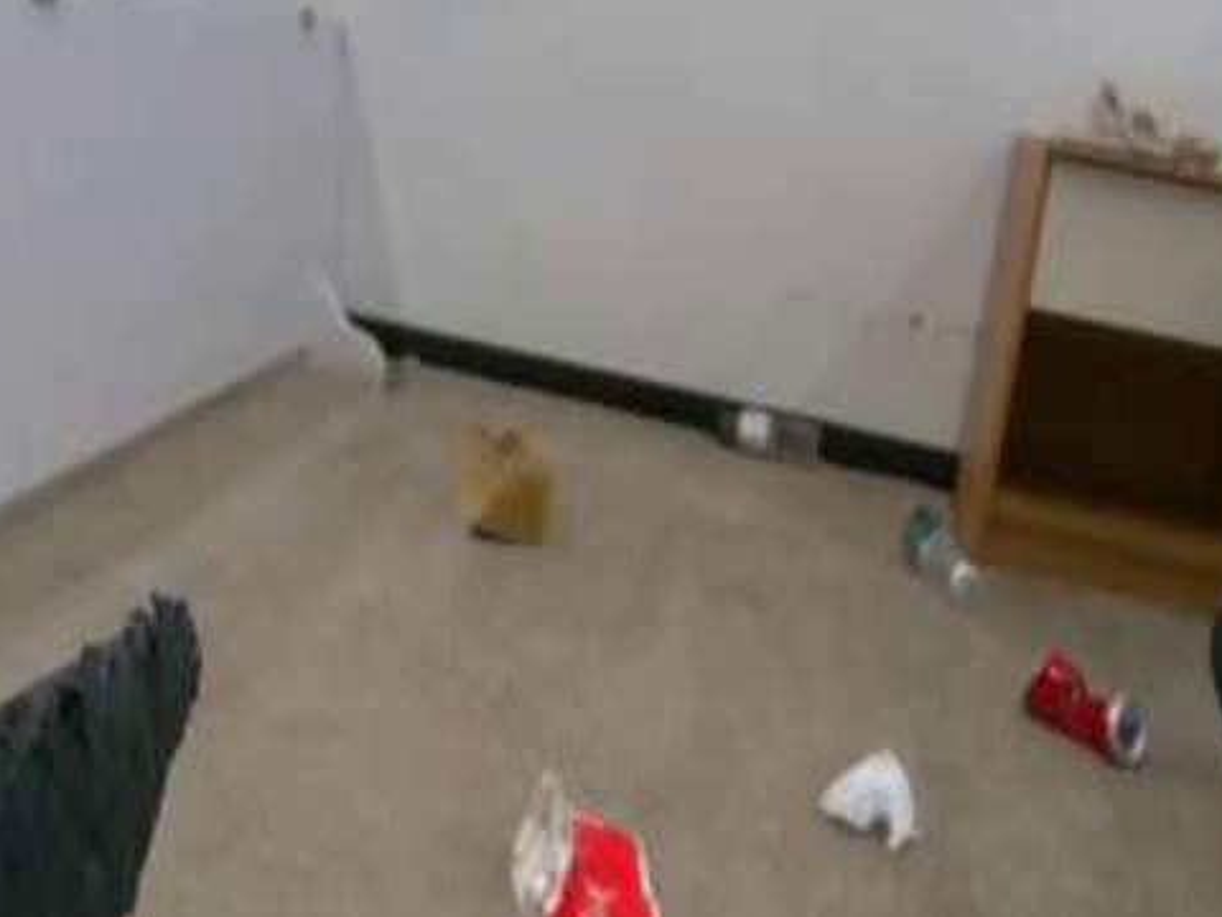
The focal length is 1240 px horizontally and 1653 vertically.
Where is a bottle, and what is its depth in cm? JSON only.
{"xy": [930, 548], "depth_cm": 163.4}
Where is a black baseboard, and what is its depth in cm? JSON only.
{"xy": [658, 401], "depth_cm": 207.2}
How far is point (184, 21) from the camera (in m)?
1.53
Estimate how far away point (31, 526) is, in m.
1.32
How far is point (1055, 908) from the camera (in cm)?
101.3
